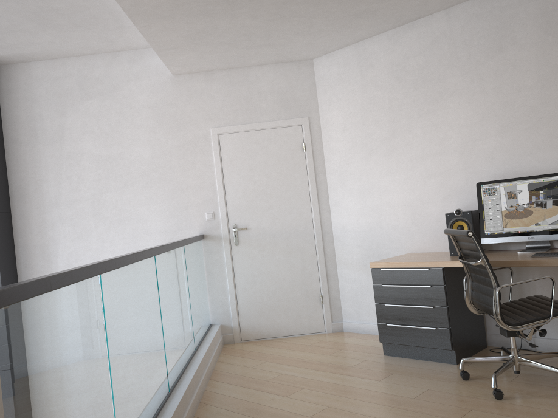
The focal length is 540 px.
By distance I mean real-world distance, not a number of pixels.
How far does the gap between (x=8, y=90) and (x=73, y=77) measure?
665 mm

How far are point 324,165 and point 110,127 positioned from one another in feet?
7.07

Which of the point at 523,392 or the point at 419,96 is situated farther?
the point at 419,96

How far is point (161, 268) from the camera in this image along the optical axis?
3452 millimetres

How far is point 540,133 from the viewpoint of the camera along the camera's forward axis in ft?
12.8

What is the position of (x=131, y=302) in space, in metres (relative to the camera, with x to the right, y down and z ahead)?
(-0.74, 0.47, 2.70)

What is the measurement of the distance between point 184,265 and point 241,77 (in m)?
2.09

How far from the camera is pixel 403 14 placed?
434 cm

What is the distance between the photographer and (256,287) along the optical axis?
531 cm

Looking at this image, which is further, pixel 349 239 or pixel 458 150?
pixel 349 239

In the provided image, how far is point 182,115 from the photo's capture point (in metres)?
5.32

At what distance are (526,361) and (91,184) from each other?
4.09 meters

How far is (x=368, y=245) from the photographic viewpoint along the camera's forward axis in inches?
198

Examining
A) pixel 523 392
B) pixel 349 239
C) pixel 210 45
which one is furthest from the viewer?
pixel 349 239

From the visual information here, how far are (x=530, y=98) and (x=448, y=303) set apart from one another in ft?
5.25

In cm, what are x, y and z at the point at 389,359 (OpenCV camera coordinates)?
(85, 117, 420)

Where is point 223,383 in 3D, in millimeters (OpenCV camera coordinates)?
(-413, 1307, 4056)

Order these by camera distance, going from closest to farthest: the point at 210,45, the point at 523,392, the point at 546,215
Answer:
the point at 523,392, the point at 546,215, the point at 210,45

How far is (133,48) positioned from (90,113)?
77 cm

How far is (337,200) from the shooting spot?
5.25 m

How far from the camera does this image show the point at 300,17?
414 centimetres

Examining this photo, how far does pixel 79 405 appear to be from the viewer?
193 centimetres

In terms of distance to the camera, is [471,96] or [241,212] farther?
[241,212]
